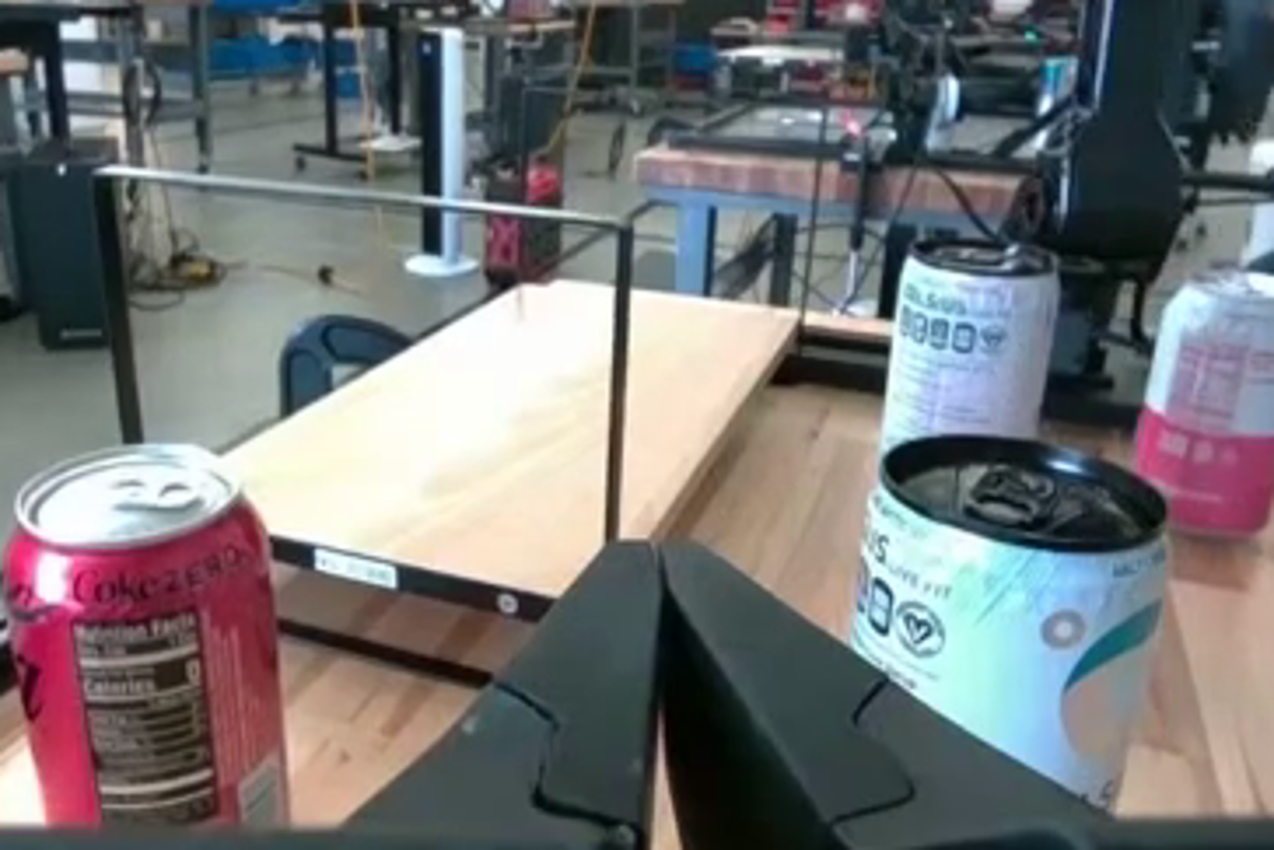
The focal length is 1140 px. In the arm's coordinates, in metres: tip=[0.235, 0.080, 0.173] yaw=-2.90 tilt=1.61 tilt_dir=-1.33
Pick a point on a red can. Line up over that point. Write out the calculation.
Red can: pixel (148, 631)
Where the gripper would land: below the image
Gap right in the image ~ -0.104 m
Gap up in the image ~ 0.138 m
Image right, in the arm's axes = (cos(yaw), sin(yaw)) = (cos(-2.90), sin(-2.90)) = (-0.971, -0.239)
Image up, in the arm's axes = (-sin(yaw), cos(yaw)) = (0.239, -0.971)
Move = gap right * image right + gap up * image up = -0.104 * (-0.971, -0.239) + 0.138 * (0.239, -0.971) = (0.134, -0.109) m
New position = tip + move = (0.235, 0.080) + (0.134, -0.109) = (0.369, -0.029) m
Length of the move = sqrt(0.134**2 + (-0.109)**2) = 0.173 m
Lined up to begin with (within 0.02 m)? 0.173 >= 0.02, so no
